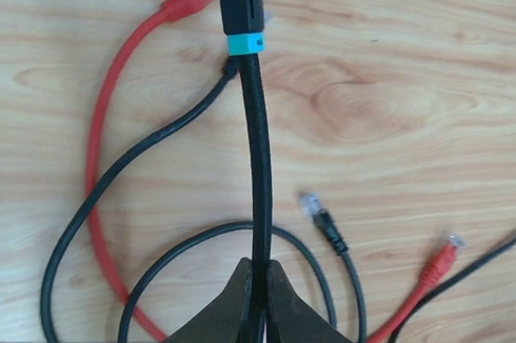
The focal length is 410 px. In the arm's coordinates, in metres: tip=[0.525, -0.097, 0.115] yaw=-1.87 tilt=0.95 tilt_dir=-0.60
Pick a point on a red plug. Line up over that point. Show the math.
Red plug: pixel (191, 0)
Going straight down, the gripper lands at: (197, 253)
Offset right in the picture ≈ -0.009 m
Offset up in the picture ≈ 0.138 m
Picture right, in the arm's axes = (cos(yaw), sin(yaw)) = (cos(-1.87), sin(-1.87)) = (-0.295, -0.956)
Picture up, in the arm's axes = (-sin(yaw), cos(yaw)) = (0.956, -0.295)
Move = offset right × picture right + offset up × picture up = -0.009 × (-0.295, -0.956) + 0.138 × (0.956, -0.295) = (0.135, -0.032) m
Goal = tip + move = (0.525, -0.097) + (0.135, -0.032) = (0.660, -0.129) m
Distance to move = √(0.135² + (-0.032)²) = 0.139 m
Lined up before moving (within 0.02 m)? 0.139 ≥ 0.02, so no
